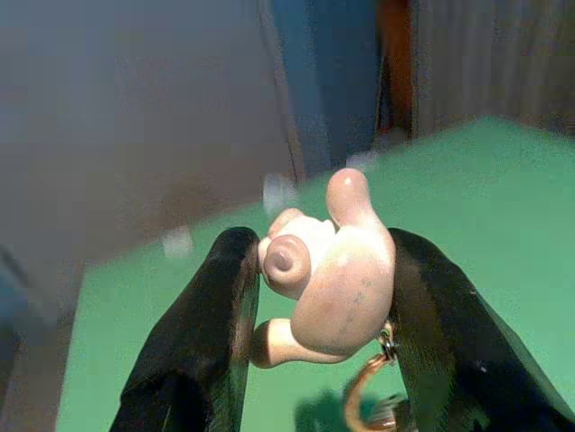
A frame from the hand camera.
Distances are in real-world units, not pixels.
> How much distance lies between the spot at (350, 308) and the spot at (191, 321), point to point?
About 3.3 cm.
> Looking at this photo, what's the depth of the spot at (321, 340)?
About 8.0 cm.
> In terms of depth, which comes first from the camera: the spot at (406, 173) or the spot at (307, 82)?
The spot at (406, 173).
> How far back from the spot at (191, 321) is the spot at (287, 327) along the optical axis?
About 2.5 cm.
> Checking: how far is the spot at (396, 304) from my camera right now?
About 8.2 cm.
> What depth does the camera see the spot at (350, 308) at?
About 7.7 cm.
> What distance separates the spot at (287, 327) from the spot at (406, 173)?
About 39.8 cm.
